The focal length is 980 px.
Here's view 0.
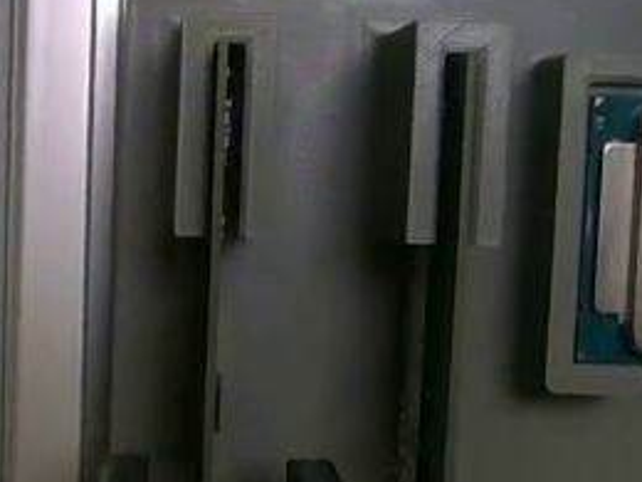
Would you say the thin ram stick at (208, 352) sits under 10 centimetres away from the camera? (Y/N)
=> N.
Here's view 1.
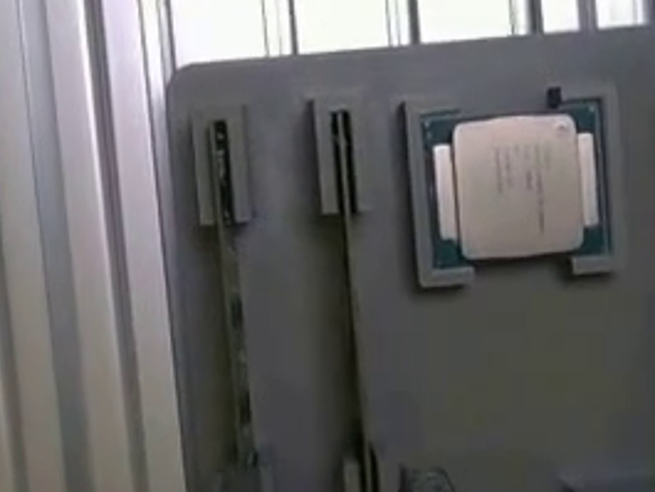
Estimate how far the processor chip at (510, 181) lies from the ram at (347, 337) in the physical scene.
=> 7.0 centimetres.
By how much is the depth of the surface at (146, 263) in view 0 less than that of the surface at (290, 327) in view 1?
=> 13.6 centimetres.
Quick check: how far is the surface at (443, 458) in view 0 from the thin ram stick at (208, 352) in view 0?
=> 4.3 centimetres.
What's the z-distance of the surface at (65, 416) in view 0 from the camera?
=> 17.9 centimetres.
